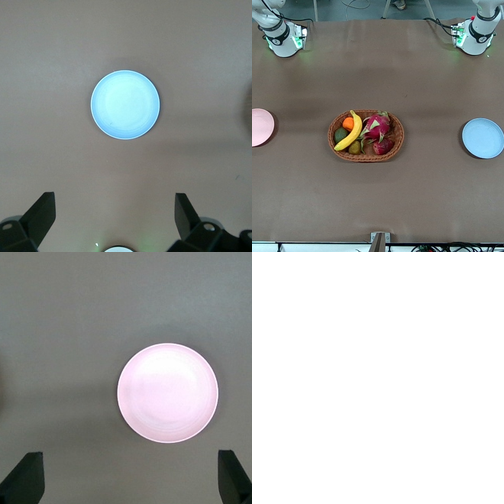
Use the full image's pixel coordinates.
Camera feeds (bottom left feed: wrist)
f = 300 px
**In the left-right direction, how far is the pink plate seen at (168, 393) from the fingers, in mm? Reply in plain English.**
Seen from the wrist camera, the pink plate seen at (168, 393) is offset from the fingertips by 52 millimeters right.

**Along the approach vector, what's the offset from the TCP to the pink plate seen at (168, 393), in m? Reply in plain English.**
Projected onto the approach axis, the distance from the fingertips to the pink plate seen at (168, 393) comes to 0.426 meters.

